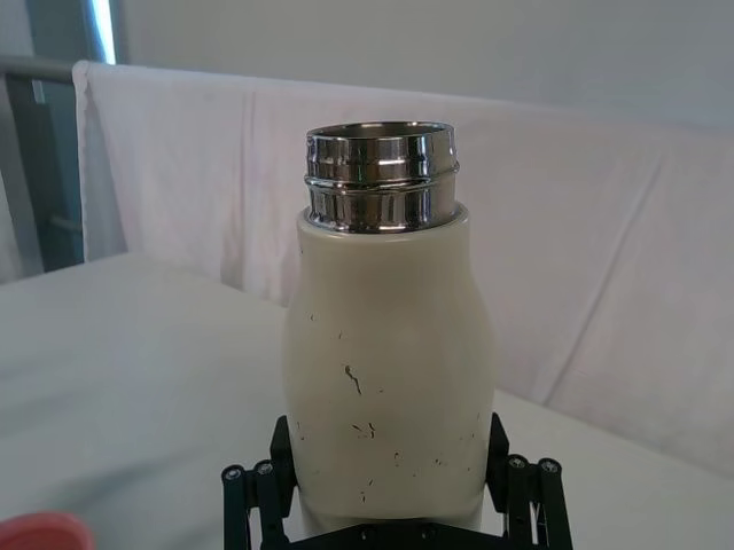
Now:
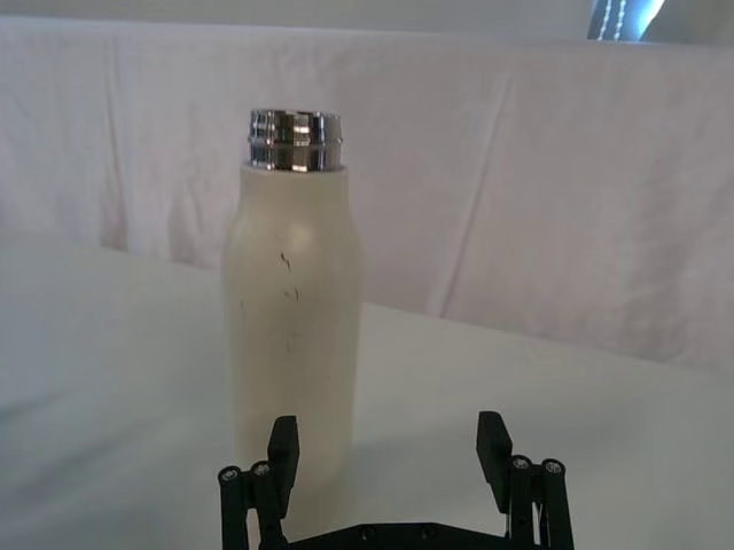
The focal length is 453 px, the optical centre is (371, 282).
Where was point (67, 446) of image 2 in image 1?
[184, 523]
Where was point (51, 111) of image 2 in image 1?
[191, 155]
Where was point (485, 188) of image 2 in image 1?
[616, 276]
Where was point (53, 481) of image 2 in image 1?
out of view
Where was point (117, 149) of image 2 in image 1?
[243, 194]
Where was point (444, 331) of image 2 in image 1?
[554, 428]
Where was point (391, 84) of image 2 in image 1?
[520, 158]
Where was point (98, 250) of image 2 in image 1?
[218, 287]
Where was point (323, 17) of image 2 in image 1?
[450, 69]
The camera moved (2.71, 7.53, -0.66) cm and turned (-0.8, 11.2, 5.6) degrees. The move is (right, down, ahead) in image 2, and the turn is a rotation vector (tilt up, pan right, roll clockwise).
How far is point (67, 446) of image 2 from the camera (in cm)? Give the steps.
Same point in image 1: (184, 523)
Lens distortion: small
Corrected for the turn = (184, 523) rotated by (0.8, -11.2, -5.6) degrees = (100, 563)
Shift in y = 563 - 446 = 117 px
Pixels from centre = 563 - 282 = 281 px
Depth = (focal length * move down - pixels from centre * move ahead) / shift = (453 * 7.53 - 281 * (-0.66)) / 117 = (3411.09 - (-185.46)) / 117 = 3596.55 / 117 = 30.7 cm
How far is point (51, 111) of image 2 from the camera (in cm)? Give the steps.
Same point in image 1: (191, 155)
Lens distortion: small
Corrected for the turn = (191, 155) rotated by (0.8, -11.2, -5.6) degrees = (63, 159)
Shift in y = 159 - 111 = 48 px
Pixels from centre = 159 - 282 = -123 px
Depth = (focal length * move down - pixels from centre * move ahead) / shift = (453 * 7.53 - (-123) * (-0.66)) / 48 = (3411.09 - 81.18) / 48 = 3329.91 / 48 = 69.4 cm
